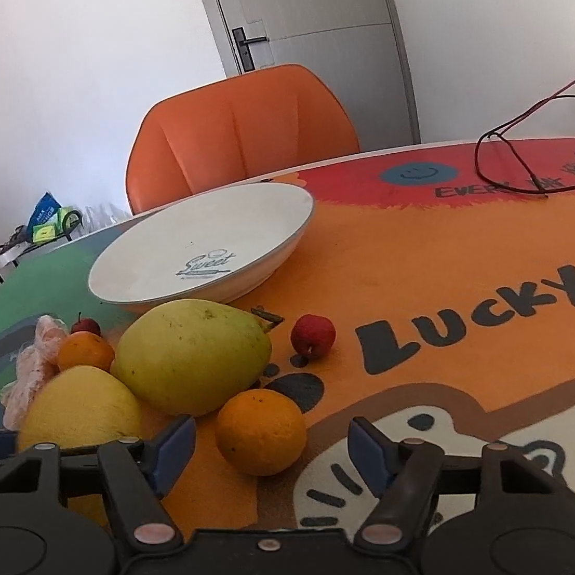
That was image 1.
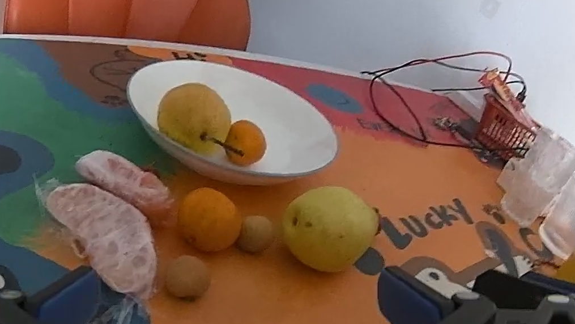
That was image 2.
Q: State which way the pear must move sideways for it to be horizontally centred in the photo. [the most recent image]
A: right
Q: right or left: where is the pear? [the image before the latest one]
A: left
